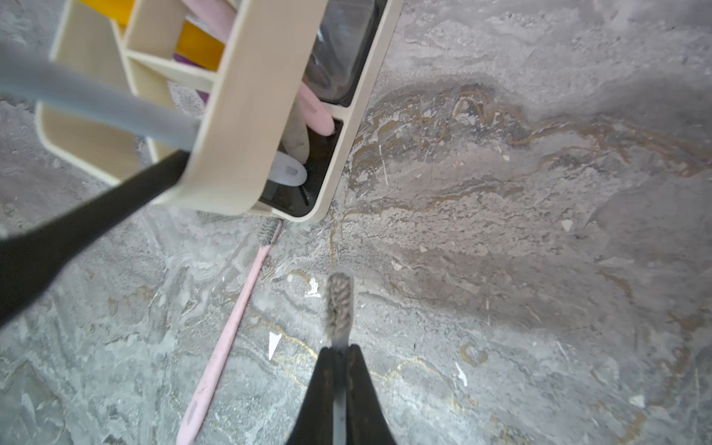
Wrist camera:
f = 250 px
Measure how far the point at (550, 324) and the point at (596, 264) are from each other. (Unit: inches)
1.5 inches
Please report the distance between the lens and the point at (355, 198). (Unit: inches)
6.9 inches
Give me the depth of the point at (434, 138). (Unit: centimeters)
16.2 centimeters
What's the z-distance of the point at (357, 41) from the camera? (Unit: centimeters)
15.7 centimeters
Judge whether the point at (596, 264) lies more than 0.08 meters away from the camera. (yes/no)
yes
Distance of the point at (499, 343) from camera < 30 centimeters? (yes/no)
yes
